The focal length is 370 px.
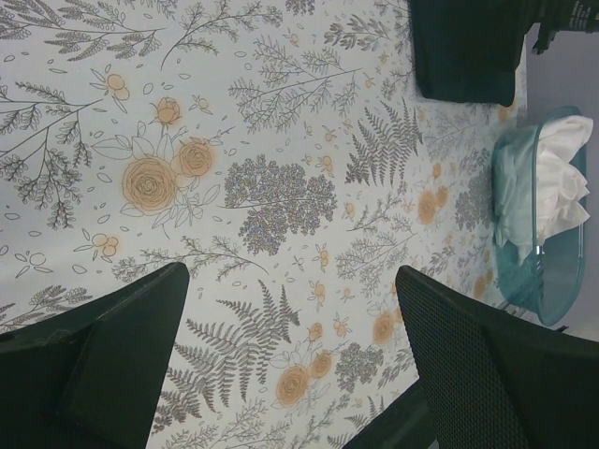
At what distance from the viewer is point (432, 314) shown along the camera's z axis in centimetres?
11.0

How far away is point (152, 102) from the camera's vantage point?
0.261m

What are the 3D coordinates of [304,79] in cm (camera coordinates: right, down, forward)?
(1.2, -14.0, 34.7)

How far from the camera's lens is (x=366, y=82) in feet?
1.317

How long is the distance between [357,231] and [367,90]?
15.6 cm

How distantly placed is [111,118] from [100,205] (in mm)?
59

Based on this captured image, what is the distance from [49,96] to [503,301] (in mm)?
748

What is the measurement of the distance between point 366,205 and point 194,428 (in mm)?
278

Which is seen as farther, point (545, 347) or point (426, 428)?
point (426, 428)

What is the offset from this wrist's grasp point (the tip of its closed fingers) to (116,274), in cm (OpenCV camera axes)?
(-12.1, 1.5, 10.5)

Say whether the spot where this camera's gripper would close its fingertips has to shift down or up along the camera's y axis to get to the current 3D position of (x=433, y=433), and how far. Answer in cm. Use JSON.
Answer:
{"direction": "down", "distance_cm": 4.4}

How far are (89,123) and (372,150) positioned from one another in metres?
0.287

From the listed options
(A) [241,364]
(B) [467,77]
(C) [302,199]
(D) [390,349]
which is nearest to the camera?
(A) [241,364]

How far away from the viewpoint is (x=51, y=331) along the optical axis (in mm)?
79

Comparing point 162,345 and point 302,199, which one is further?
point 302,199

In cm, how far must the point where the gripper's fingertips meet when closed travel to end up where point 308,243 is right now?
21.6

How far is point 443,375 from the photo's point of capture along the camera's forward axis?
10.2cm

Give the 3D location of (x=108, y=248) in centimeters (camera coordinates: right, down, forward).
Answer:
(-12.6, 1.4, 25.0)

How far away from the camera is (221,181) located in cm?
30.0

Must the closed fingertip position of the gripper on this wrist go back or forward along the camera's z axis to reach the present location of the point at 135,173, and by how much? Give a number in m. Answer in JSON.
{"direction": "forward", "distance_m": 0.108}

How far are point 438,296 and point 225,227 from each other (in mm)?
223

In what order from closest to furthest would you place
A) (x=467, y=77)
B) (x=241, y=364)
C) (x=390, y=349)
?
(x=241, y=364)
(x=390, y=349)
(x=467, y=77)

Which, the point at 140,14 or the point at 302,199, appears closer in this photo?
the point at 140,14

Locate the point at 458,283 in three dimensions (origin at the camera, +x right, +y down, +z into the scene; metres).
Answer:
(0.258, 0.087, 0.567)

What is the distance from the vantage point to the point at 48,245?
22.8cm

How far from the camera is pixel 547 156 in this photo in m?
0.590

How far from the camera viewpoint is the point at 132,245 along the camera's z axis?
0.853ft
